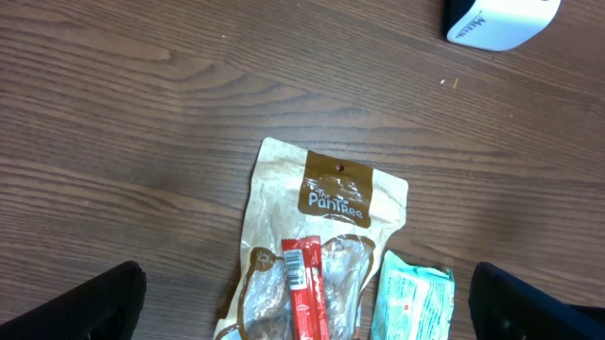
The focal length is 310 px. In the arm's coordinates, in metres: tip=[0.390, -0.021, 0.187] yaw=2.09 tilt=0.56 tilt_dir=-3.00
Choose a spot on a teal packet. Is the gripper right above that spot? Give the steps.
Teal packet: pixel (417, 288)
Where the gripper would land: (255, 221)
Gap right in the picture ≈ 0.151 m
Gap up in the picture ≈ -0.063 m
Picture right, in the arm's axes = (cos(yaw), sin(yaw)) = (cos(2.09), sin(2.09)) = (-0.496, 0.868)
Picture up, in the arm's axes = (-sin(yaw), cos(yaw)) = (-0.868, -0.496)
Move = gap right × picture right + gap up × picture up = 0.151 × (-0.496, 0.868) + (-0.063) × (-0.868, -0.496) = (-0.020, 0.162) m
New position = tip + move = (0.390, -0.021) + (-0.020, 0.162) = (0.370, 0.141) m
Distance to move = √((-0.020)² + 0.162²) = 0.163 m
Lined up (within 0.02 m)? 0.163 ≥ 0.02, so no
